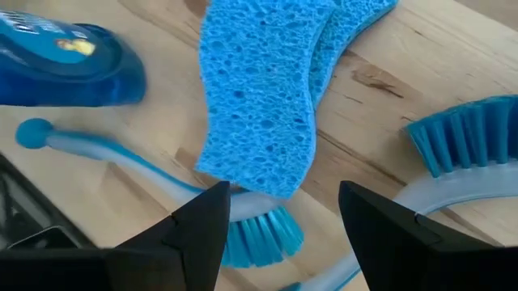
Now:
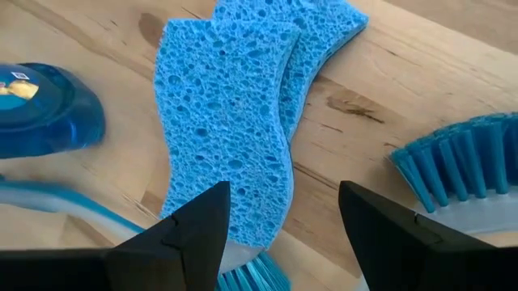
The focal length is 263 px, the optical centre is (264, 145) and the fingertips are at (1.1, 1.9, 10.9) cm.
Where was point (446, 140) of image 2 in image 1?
[457, 115]
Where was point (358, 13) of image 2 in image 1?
out of view
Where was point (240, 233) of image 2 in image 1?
[266, 184]
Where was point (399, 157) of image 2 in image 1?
[413, 129]
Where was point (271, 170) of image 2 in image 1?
[297, 131]
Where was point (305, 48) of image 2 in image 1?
[337, 23]
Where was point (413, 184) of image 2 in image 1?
[424, 153]
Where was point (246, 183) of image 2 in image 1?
[275, 140]
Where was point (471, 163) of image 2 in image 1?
[478, 136]
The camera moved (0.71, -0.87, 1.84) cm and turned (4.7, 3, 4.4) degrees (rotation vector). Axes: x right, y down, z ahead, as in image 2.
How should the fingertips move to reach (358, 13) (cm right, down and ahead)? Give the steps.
Match in image 1: out of view, so can't triangulate
Estimated depth ≈ 11.8 cm
Right of the camera = (x - centre x) · depth / focal length = (358 - 264) · 11.8 / 263 = 4.2 cm
Down from the camera = (y - centre y) · depth / focal length = (13 - 145) · 11.8 / 263 = -5.9 cm
Offset = (right, down, depth) - fingertips = (4.2, -5.9, 11.8) - (1.1, 1.9, 10.9) = (3.1, -7.8, 0.9) cm
If I closed now, would that point be between the fingertips? no
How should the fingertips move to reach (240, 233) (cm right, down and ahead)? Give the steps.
Match in image 1: (266, 184)
Lens distortion: small
Without the rotation = (266, 184) rotated by (-4.7, -3, -4.4) degrees = (256, 207)
Parallax in y = 207 - 233 = -26 px
Pixels from centre = 207 - 145 = 62 px
Depth = (focal length · move down - pixels from centre · move ahead) / parallax = (263 · (-0.87) - 62 · 1.84) / (-26) = (-228.81 - 114.08) / (-26) = -342.89 / (-26) = 13.2 cm
Right of the camera = (x - centre x) · depth / focal length = (240 - 264) · 13.2 / 263 = -1.2 cm
Down from the camera = (y - centre y) · depth / focal length = (233 - 145) · 13.2 / 263 = 4.4 cm
Offset = (right, down, depth) - fingertips = (-1.2, 4.4, 13.2) - (1.1, 1.9, 10.9) = (-2.3, 2.5, 2.3) cm
If I closed now, would that point be between the fingertips? no
